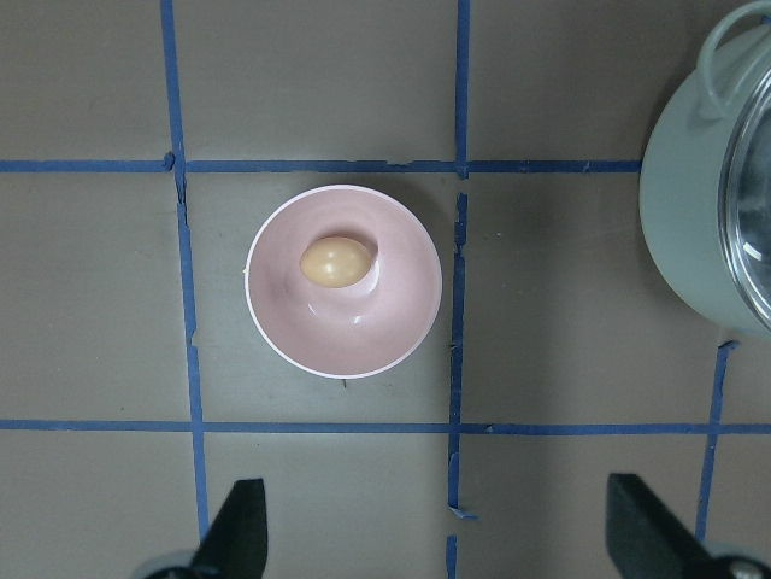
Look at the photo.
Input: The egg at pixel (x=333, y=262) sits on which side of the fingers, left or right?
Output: From what I can see, left.
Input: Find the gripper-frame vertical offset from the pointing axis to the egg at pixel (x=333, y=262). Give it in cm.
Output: Shift 4.8 centimeters up.
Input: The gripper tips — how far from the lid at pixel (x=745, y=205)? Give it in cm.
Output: About 31.2 centimeters.
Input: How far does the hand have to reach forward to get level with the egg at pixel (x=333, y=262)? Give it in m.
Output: 0.297 meters more.
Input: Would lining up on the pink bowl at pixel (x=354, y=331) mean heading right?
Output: no
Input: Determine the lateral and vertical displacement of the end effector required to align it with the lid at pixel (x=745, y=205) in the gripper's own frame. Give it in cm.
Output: Move the gripper 21.4 centimeters right and 9.0 centimeters up.
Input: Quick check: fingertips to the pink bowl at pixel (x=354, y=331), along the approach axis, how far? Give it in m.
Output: Approximately 0.321 meters.
